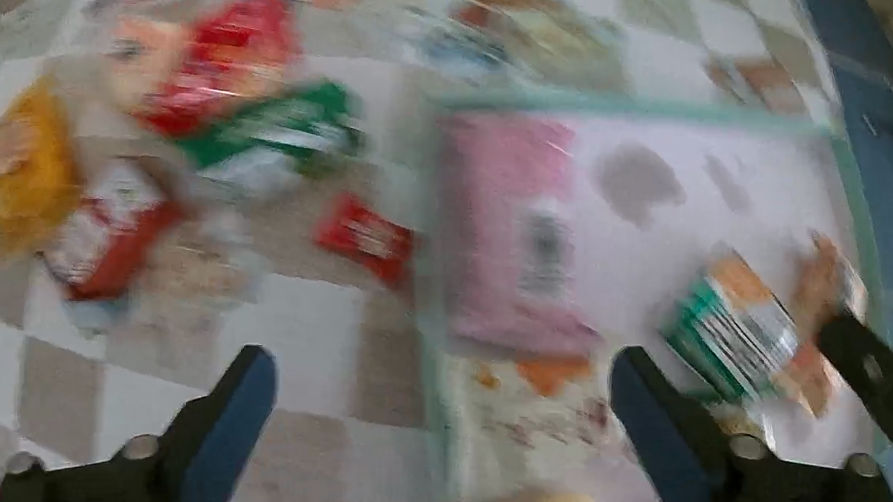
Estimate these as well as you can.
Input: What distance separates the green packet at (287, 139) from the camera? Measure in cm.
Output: I'd say 18.6 centimeters.
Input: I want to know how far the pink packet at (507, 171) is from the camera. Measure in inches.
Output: Roughly 7.4 inches from the viewpoint.
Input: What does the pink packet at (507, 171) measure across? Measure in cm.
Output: It's about 5.1 centimeters across.
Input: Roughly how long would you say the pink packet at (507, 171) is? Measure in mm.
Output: Looks like 103 millimeters.
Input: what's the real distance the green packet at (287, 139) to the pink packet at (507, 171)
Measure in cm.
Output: Around 9.2 centimeters, point to point.
